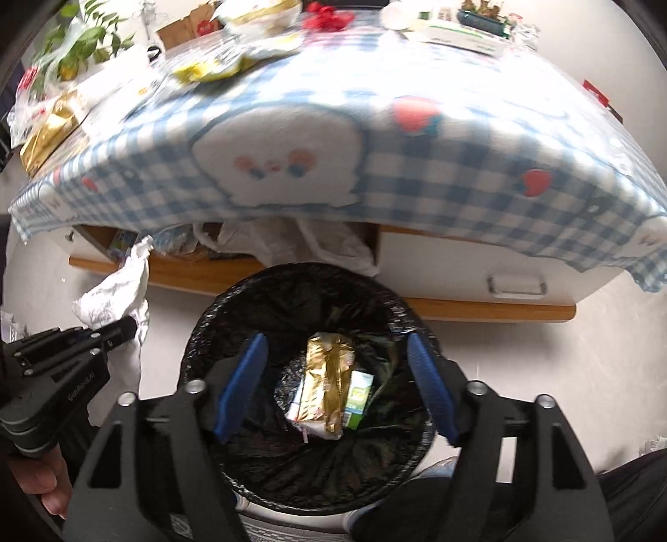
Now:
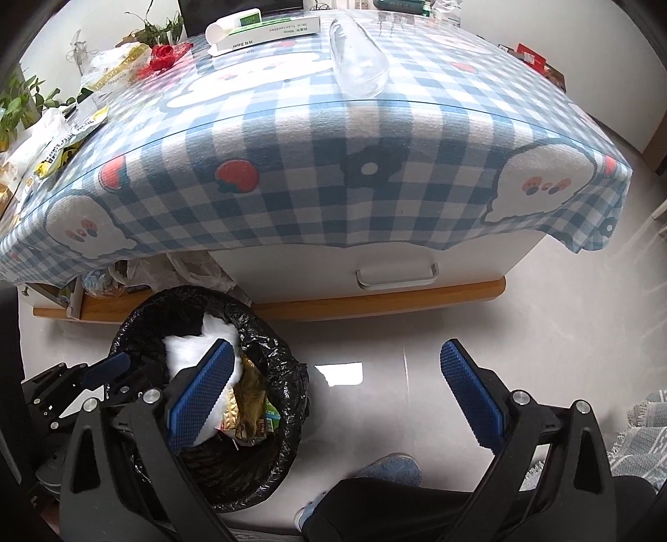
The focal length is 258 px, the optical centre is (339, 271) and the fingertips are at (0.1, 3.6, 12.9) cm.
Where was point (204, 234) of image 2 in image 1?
[451, 217]
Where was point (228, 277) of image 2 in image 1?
[375, 261]
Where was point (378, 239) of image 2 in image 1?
[555, 255]
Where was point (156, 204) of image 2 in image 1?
[444, 172]
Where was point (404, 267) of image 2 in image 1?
[523, 281]
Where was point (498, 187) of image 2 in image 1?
[631, 236]
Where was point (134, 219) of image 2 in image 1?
[394, 176]
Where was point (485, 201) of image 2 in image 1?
[622, 243]
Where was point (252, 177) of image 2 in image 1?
[541, 188]
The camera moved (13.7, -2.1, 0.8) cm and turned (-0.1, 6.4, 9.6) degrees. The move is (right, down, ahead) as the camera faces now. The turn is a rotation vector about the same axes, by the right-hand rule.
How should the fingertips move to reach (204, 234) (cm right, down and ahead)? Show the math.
Same point in image 1: (451, 217)
Lens distortion: too large to triangulate
Estimated depth ≈ 15.2 cm
Right of the camera ≈ -8.9 cm
Down from the camera ≈ -2.4 cm
Offset = (right, down, depth) − fingertips = (-8.9, -2.4, 15.2) − (0.1, 3.6, 12.9) = (-9.0, -6.0, 2.3) cm
Between the fingers? no
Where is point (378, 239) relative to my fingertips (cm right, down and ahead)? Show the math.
Same point in image 1: (555, 255)
Lens distortion: too large to triangulate
Estimated depth ≈ 17.7 cm
Right of the camera = (x − centre x) × depth ÷ focal length = (378 − 339) × 17.7 ÷ 258 = 2.7 cm
Down from the camera = (y − centre y) × depth ÷ focal length = (239 − 271) × 17.7 ÷ 258 = -2.2 cm
Offset = (right, down, depth) − fingertips = (2.7, -2.2, 17.7) − (0.1, 3.6, 12.9) = (2.6, -5.8, 4.8) cm
Between the fingers? no
